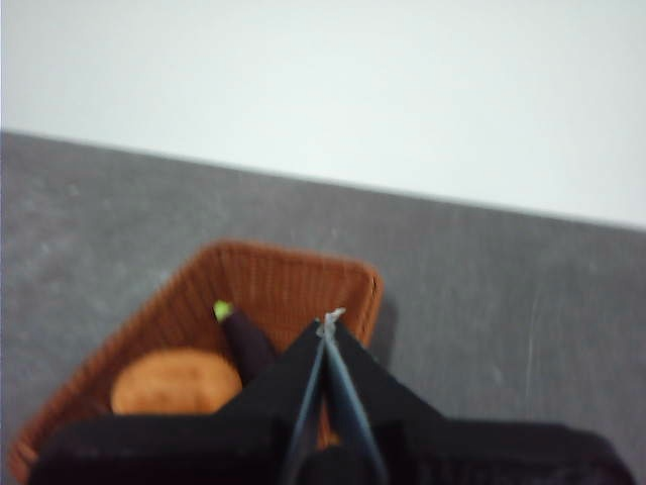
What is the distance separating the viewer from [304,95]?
0.730 metres

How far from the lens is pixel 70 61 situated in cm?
79.6

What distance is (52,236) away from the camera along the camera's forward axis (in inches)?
23.23

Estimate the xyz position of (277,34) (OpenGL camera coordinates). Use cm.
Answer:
(-8.2, 31.2, -69.2)

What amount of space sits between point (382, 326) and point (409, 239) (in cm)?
19.7

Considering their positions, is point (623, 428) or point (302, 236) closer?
point (623, 428)

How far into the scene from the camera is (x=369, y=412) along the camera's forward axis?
8.0cm

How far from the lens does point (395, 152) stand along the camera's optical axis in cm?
74.3

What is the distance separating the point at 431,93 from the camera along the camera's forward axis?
68.1 centimetres

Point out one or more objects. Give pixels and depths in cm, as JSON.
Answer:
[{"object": "potato", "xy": [175, 381], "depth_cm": 31.6}, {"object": "basket", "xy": [288, 284], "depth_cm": 48.5}, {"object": "purple vegetable", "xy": [247, 341], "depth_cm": 38.0}]

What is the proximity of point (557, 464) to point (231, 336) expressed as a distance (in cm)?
36.4

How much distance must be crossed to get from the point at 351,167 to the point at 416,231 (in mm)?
178

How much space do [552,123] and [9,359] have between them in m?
0.714

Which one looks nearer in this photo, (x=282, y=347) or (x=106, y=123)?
(x=282, y=347)

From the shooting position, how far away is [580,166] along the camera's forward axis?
0.683 m

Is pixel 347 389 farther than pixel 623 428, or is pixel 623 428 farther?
pixel 623 428

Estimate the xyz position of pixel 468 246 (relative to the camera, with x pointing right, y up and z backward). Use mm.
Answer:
(195, -7, -645)

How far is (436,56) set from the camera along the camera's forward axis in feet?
2.138
